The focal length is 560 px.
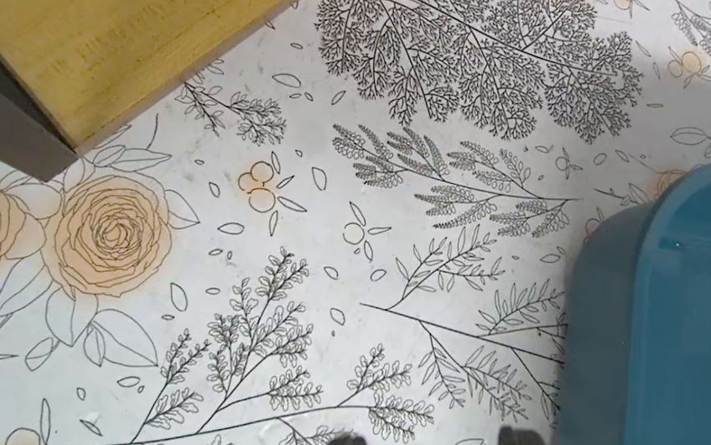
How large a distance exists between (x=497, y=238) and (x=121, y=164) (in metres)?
0.145

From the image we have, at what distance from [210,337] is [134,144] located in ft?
0.227

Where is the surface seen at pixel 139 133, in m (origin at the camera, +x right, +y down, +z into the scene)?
(-0.076, -0.031, 0.211)

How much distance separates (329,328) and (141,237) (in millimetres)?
73

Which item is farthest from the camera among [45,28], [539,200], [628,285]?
[539,200]

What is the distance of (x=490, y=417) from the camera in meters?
0.227

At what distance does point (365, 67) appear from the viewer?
227mm

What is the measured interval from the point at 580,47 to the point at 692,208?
84 mm

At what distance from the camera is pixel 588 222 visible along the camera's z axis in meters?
0.240

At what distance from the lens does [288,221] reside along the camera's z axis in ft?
0.718

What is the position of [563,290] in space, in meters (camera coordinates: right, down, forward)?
(0.089, 0.026, 0.236)

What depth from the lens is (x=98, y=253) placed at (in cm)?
20.7

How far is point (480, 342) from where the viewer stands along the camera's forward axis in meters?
0.228

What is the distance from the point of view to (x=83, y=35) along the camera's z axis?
20.0cm

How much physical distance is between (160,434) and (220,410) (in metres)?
0.019

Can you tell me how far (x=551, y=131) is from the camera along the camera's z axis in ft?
0.786

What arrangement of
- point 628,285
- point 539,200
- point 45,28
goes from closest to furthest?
point 628,285
point 45,28
point 539,200

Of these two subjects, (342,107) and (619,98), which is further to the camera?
(619,98)

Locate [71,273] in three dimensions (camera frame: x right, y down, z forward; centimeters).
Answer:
(-9.3, 1.4, 20.6)

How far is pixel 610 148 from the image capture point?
0.244 metres

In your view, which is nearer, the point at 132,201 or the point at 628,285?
the point at 628,285

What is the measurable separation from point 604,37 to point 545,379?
0.481ft

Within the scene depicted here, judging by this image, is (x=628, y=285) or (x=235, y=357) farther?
(x=235, y=357)
